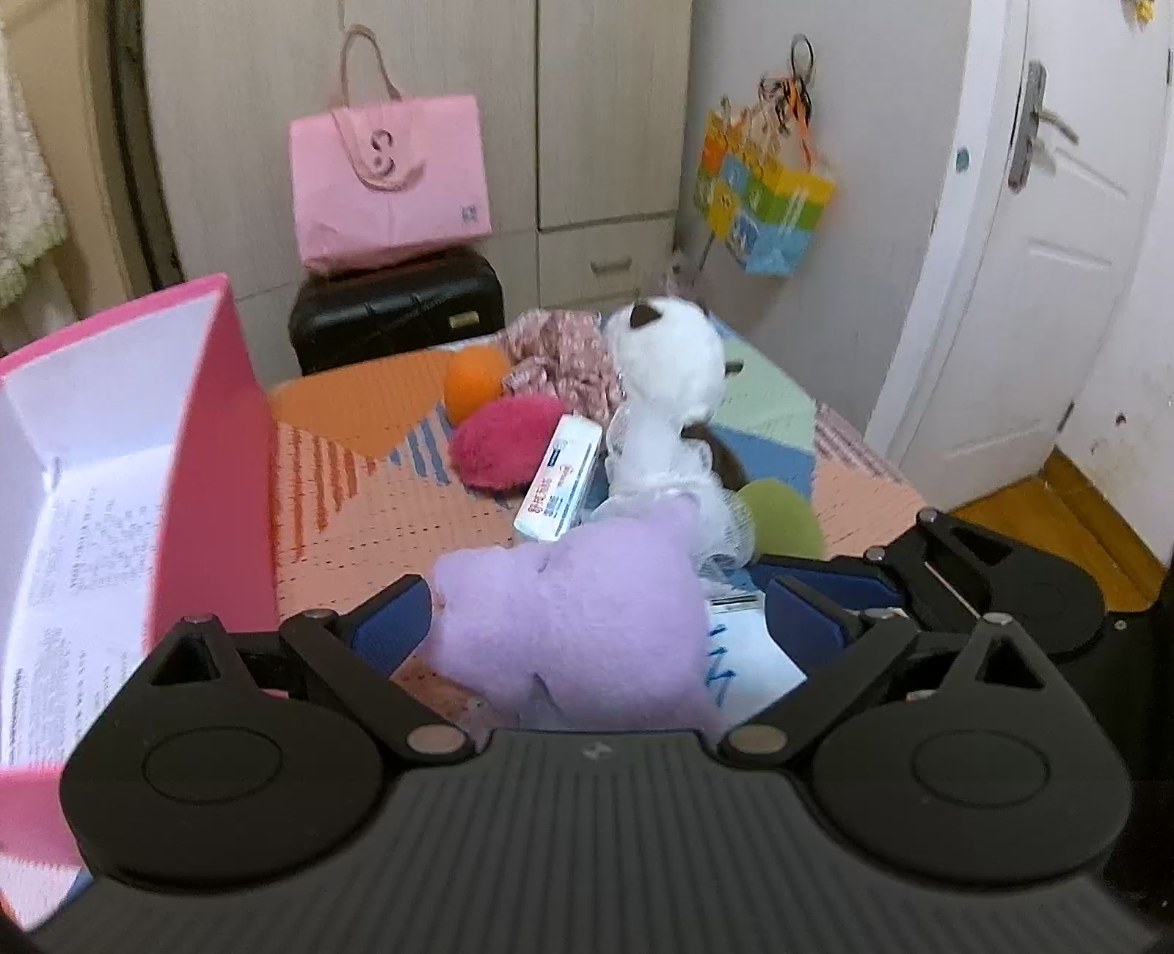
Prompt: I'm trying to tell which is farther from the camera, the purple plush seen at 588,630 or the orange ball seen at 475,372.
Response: orange ball

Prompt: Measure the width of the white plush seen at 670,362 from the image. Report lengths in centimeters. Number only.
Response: 6.2

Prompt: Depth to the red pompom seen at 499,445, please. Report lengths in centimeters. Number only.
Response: 26.4

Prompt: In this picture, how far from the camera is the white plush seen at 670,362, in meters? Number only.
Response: 0.295

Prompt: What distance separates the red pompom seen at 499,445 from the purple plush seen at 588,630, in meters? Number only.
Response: 0.120

